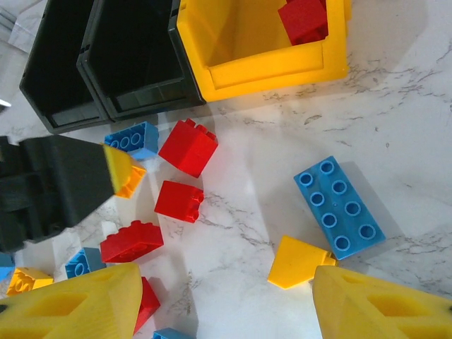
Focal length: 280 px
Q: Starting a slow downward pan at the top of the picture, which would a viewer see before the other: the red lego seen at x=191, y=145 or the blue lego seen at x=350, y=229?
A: The red lego.
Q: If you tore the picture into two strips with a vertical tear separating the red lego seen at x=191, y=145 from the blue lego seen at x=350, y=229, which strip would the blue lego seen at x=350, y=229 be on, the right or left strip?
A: Right.
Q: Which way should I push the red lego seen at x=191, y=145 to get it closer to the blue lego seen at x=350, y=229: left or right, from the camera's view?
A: Right.
